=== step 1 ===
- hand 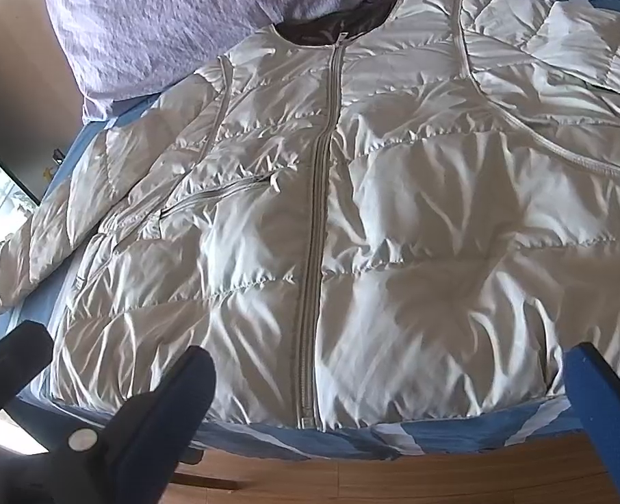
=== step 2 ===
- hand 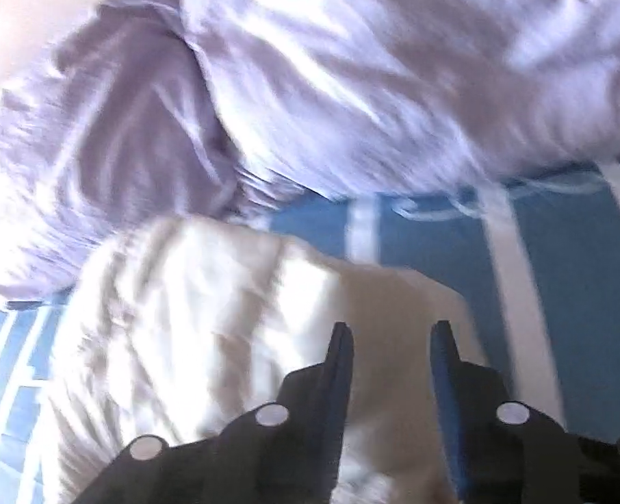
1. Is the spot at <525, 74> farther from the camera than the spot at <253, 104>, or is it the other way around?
The spot at <253, 104>.
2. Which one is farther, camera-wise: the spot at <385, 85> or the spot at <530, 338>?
The spot at <385, 85>.
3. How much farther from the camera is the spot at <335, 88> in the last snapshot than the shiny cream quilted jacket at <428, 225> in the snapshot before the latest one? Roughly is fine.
9 centimeters.
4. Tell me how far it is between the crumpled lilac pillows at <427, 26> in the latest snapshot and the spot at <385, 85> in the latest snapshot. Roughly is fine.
Approx. 6 centimeters.
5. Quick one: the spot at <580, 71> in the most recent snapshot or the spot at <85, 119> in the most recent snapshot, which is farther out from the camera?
The spot at <85, 119> in the most recent snapshot.
